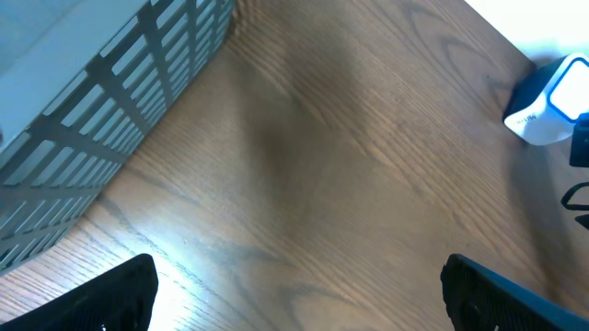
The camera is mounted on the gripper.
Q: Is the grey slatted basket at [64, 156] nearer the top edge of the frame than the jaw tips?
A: Yes.
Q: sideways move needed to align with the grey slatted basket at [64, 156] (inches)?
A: 5.7 inches to the left.
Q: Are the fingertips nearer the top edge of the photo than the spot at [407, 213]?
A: No.
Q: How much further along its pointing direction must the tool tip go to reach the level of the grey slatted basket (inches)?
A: 3.8 inches.
